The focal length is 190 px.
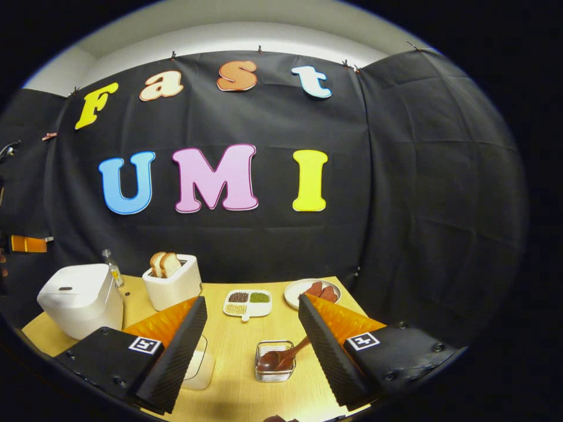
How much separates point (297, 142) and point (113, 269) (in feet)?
3.325

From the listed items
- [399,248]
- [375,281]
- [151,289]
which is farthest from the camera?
[375,281]

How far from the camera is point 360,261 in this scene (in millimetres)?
980

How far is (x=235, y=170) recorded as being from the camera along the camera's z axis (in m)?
0.747

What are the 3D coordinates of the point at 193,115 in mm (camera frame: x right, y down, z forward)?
(-365, -487, 665)

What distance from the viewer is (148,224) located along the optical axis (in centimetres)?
67.6

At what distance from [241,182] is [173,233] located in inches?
15.31

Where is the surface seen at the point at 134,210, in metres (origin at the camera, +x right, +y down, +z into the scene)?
(-0.644, -0.009, 0.647)

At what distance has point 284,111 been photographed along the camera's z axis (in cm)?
77.3

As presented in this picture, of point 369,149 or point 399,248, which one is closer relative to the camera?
point 399,248

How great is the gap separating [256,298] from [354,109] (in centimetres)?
115.1

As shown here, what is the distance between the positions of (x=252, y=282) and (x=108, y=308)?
653mm

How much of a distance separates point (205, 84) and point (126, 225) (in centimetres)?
85.6

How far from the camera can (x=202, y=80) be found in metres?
0.640

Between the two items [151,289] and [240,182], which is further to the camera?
[240,182]

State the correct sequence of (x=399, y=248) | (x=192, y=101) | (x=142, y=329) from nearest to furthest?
(x=142, y=329) < (x=192, y=101) < (x=399, y=248)

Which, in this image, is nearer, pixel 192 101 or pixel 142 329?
pixel 142 329

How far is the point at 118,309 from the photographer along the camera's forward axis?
1.035ft

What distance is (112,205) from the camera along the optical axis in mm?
605

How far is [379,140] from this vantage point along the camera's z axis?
2.804 feet

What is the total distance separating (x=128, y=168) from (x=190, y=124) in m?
0.366

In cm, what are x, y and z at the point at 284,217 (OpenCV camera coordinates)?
(1.5, 3.3, 82.6)

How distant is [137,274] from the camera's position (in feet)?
2.218
